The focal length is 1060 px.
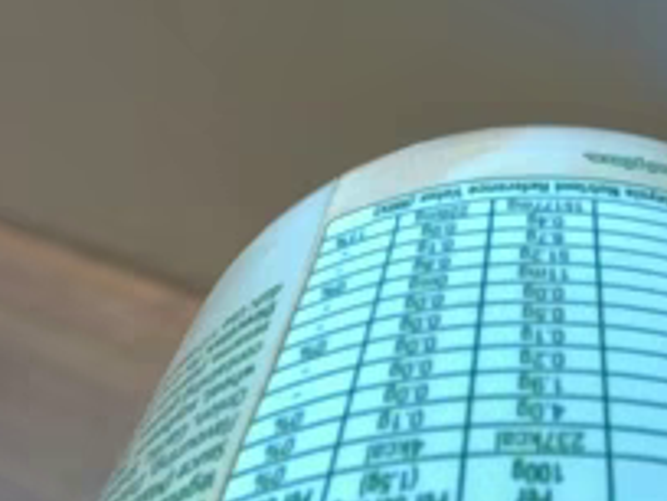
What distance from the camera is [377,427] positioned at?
0.07 metres

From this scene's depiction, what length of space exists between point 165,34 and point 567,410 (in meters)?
0.26

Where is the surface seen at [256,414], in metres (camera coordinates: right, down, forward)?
(-0.005, 0.010, 0.072)

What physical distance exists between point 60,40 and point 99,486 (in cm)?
13.2

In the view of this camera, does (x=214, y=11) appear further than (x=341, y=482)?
Yes

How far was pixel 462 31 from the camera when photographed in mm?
235

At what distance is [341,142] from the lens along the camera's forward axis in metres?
0.28

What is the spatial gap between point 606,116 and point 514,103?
0.077 feet

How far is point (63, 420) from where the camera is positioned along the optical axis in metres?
0.35

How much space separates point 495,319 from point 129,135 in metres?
0.29

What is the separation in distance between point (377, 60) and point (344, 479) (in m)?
0.20

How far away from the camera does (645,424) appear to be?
0.06m

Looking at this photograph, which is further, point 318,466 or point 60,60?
point 60,60

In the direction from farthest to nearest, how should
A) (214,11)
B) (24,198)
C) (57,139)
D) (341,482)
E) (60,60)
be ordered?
(24,198)
(57,139)
(60,60)
(214,11)
(341,482)

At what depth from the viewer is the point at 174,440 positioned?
0.08m

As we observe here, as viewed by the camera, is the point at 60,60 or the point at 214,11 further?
the point at 60,60

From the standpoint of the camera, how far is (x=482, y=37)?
9.14 inches

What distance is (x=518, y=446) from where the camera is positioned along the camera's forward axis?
0.06m

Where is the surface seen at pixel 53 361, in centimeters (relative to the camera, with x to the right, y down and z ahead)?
(-8.8, 3.5, 37.5)

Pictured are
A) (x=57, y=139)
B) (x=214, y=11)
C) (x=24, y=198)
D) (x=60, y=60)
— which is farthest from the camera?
(x=24, y=198)

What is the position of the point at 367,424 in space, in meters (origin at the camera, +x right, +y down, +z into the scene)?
(0.002, 0.010, 0.066)

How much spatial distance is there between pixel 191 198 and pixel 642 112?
17.0cm

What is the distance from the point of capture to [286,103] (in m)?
0.29
